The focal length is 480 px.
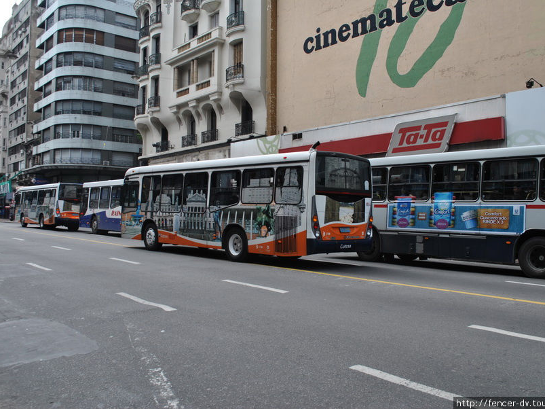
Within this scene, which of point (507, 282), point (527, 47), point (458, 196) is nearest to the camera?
point (507, 282)

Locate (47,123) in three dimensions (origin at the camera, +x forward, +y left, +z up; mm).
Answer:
(58730, 27520, 9910)

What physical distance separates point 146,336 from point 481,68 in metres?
18.2

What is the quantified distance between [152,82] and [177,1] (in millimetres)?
6504

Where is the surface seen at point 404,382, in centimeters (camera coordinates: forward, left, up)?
(401, -112, -151)

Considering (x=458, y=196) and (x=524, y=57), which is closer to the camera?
(x=458, y=196)

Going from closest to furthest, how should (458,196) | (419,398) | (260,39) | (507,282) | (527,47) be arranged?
(419,398)
(507,282)
(458,196)
(527,47)
(260,39)

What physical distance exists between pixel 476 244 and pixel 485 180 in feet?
5.32

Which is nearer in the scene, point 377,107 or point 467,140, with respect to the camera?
point 467,140

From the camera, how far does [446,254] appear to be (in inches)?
488

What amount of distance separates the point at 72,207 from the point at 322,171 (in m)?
24.0

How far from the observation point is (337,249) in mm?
11893

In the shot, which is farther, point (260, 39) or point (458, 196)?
point (260, 39)

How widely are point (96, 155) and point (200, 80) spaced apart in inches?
1135

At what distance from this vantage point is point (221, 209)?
13945 millimetres

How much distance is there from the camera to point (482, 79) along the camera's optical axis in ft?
62.7

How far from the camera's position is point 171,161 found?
119ft

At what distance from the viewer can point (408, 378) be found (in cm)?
412

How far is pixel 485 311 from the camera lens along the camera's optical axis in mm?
6805

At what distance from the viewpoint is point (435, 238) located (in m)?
12.7

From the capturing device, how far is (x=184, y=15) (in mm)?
33939

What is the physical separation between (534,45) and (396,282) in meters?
13.0

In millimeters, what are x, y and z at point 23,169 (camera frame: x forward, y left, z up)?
(64722, 33493, 4703)
